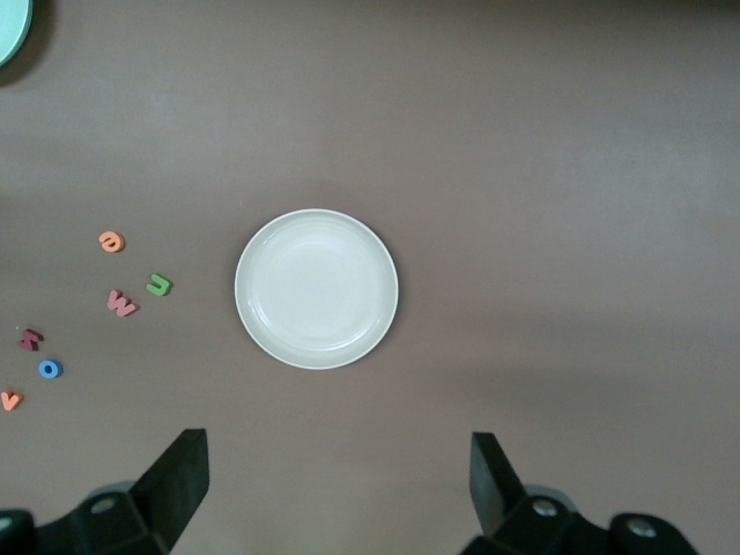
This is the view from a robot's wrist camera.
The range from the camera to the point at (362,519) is 62 cm.
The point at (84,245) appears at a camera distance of 56 cm.
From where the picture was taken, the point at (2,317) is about 58 cm away.
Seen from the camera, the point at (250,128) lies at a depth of 54 cm.
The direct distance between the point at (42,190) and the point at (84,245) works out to 8 cm.
